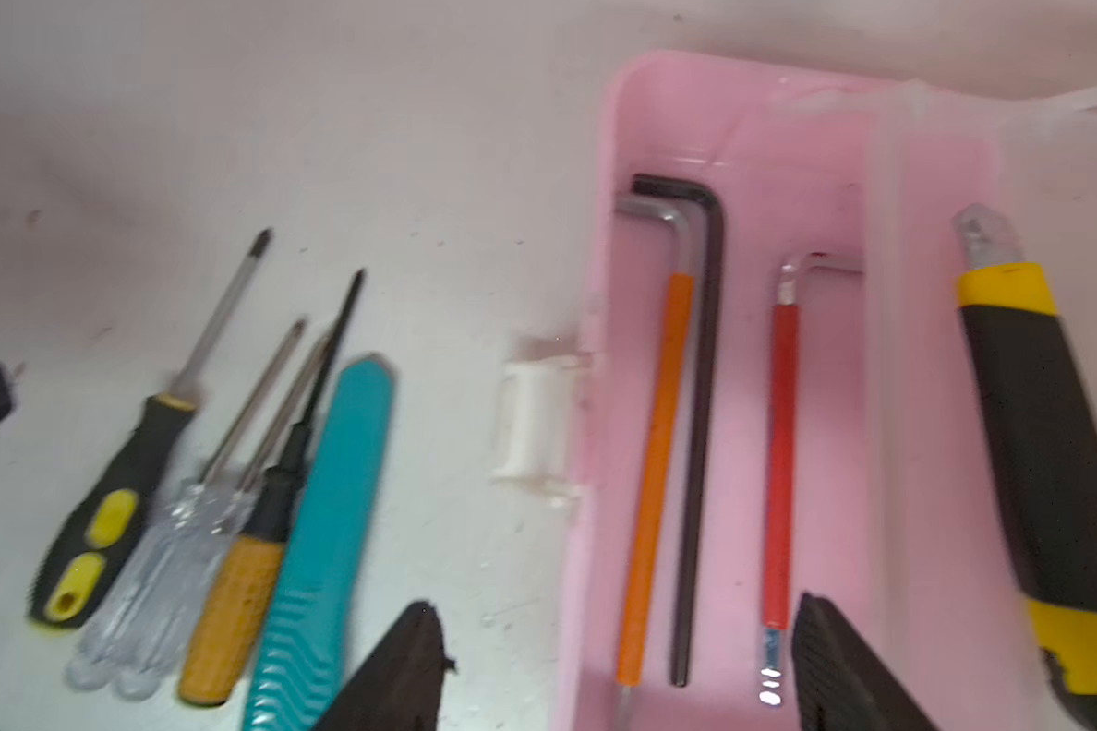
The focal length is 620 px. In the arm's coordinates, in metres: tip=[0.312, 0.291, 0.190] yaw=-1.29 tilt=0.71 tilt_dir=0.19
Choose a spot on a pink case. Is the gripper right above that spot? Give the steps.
Pink case: at (746, 189)
Going straight down, the gripper lands at: (572, 512)
Error right in the image ≈ 0.083 m
Error up in the image ≈ 0.137 m
Image right, in the arm's axes = (cos(yaw), sin(yaw)) = (cos(-1.29), sin(-1.29)) = (0.277, -0.961)
Image up, in the arm's axes = (-sin(yaw), cos(yaw)) = (0.961, 0.277)
Move = error right * image right + error up * image up = 0.083 * (0.277, -0.961) + 0.137 * (0.961, 0.277) = (0.155, -0.042) m
Goal = tip + move = (0.312, 0.291) + (0.155, -0.042) = (0.467, 0.249) m
Length of the move = sqrt(0.155^2 + (-0.042)^2) = 0.161 m
Lined up (within 0.02 m)? 0.161 >= 0.02, so no
